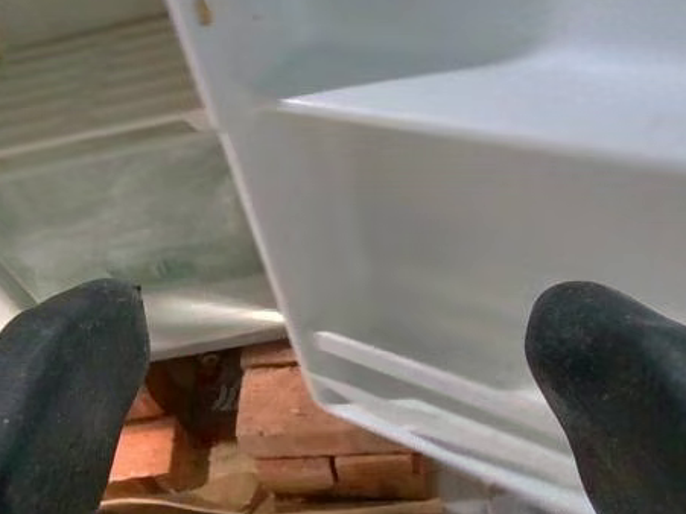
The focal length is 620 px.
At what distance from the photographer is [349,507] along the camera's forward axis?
2.516 ft

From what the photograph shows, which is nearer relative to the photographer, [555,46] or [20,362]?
[20,362]

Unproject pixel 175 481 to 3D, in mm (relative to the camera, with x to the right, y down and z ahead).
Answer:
(-231, 310, 834)

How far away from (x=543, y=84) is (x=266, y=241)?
0.682ft

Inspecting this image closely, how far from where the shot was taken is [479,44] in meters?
0.351

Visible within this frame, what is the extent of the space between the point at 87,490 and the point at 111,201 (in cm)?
65.4

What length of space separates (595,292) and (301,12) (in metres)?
0.322

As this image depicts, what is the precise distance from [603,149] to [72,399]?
0.965ft

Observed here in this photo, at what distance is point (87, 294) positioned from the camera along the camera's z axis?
0.278 ft

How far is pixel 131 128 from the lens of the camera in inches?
24.29

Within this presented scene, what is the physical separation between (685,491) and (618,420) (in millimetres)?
14

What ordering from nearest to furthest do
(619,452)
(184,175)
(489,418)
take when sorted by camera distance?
(619,452)
(489,418)
(184,175)

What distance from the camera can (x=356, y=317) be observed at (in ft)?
1.681

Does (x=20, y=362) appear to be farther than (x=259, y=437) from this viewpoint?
No

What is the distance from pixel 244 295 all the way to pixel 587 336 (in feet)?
2.311

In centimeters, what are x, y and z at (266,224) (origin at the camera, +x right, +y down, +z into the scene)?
(-5.3, -2.2, 42.9)

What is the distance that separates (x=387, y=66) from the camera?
360 millimetres

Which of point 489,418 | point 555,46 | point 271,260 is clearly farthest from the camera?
point 489,418

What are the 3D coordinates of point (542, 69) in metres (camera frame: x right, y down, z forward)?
(0.103, -0.097, 0.332)

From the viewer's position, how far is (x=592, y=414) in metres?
0.087

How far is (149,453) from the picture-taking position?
83.9 cm

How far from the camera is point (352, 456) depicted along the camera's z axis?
28.93 inches
